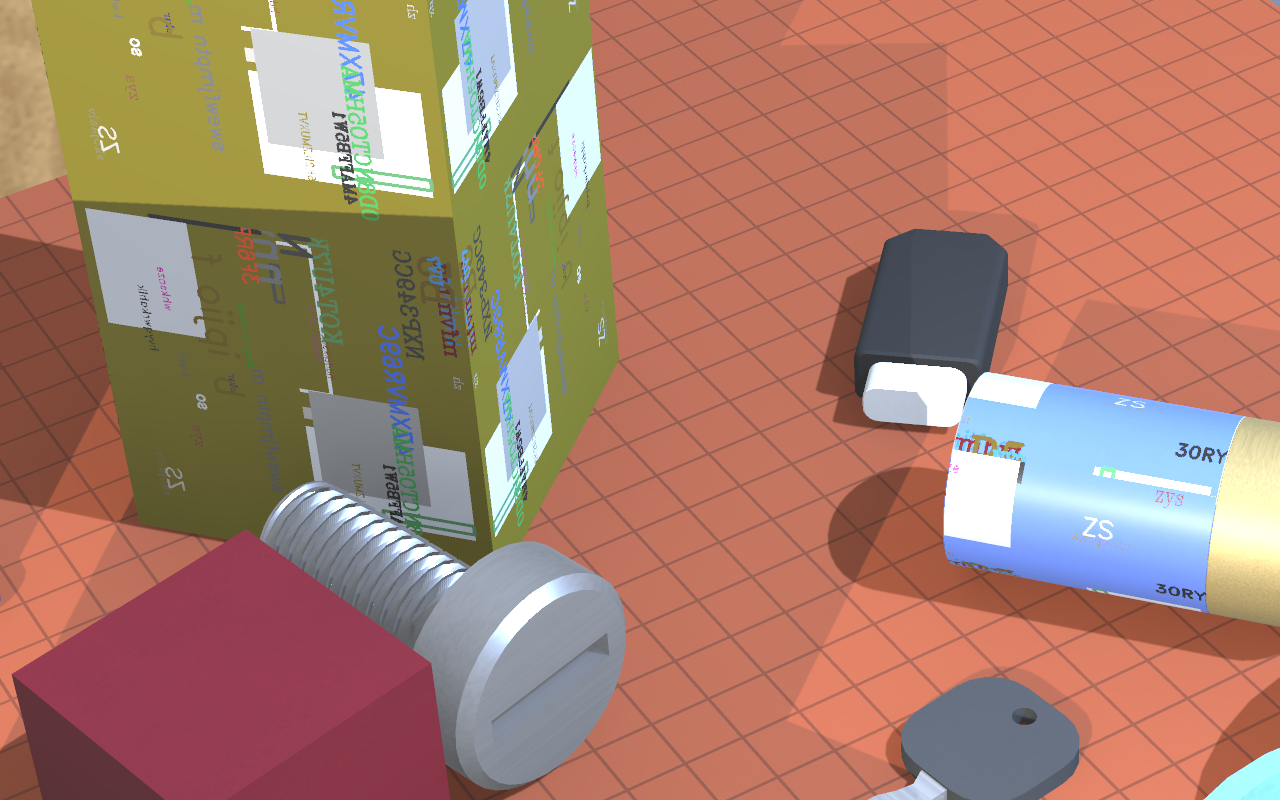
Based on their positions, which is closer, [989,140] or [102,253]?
[102,253]

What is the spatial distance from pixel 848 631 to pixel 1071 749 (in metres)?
0.048

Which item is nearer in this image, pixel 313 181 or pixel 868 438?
pixel 313 181

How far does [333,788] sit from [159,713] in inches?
1.09

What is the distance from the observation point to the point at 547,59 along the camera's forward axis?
0.555m

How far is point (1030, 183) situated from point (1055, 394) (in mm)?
111

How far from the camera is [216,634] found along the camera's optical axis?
50.3 cm

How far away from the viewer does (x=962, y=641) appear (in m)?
0.556

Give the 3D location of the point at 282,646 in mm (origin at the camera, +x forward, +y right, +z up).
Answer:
(500, -53, -37)

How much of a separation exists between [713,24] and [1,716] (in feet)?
0.773

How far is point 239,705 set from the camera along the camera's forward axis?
1.609ft

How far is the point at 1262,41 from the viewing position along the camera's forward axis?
691mm

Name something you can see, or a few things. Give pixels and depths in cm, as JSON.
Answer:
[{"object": "bolt", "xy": [476, 628], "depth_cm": 51.4}]

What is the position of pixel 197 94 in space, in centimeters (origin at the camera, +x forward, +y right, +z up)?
(52.5, -6.9, 4.8)

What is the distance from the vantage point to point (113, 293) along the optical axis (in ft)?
1.832

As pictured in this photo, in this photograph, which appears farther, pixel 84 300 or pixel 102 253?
pixel 84 300

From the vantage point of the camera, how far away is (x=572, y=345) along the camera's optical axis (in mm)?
592

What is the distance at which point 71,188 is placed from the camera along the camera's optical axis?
54.7 cm
